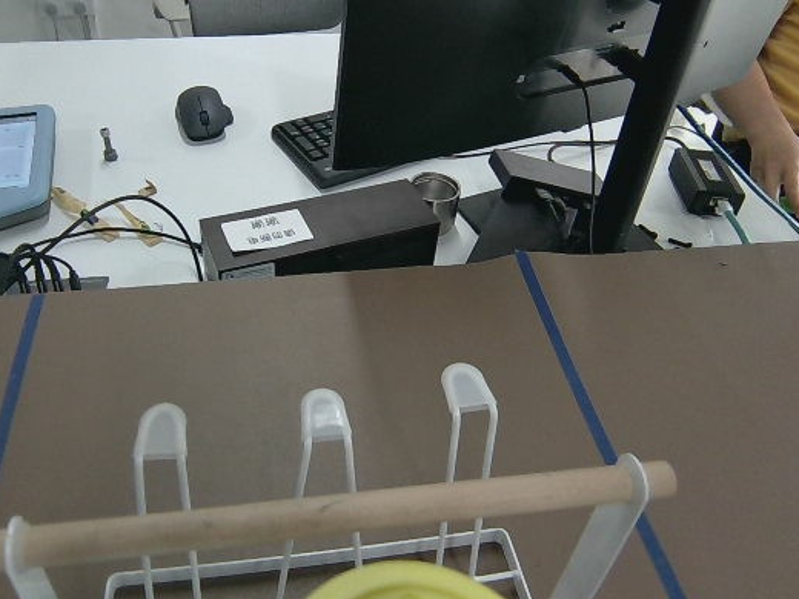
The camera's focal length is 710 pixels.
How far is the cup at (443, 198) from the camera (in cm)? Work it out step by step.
True size ≈ 6.1 cm
Edge pixels: (429, 172), (454, 219)
Size in pixels = √((454 − 429)² + (219 − 172)²) = 53 px
Distance = focal length × true size ÷ size in pixels = 710 × 6.1 ÷ 53 = 81.7 cm
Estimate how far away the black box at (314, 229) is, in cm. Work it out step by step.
True size ≈ 23.0 cm
Edge pixels: (204, 238), (437, 220)
Size in pixels = √((437 − 204)² + (238 − 220)²) = 234 px
Distance = focal length × true size ÷ size in pixels = 710 × 23.0 ÷ 234 = 69.8 cm
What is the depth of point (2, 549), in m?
0.230
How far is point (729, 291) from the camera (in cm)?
59.3
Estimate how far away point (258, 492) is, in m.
0.444
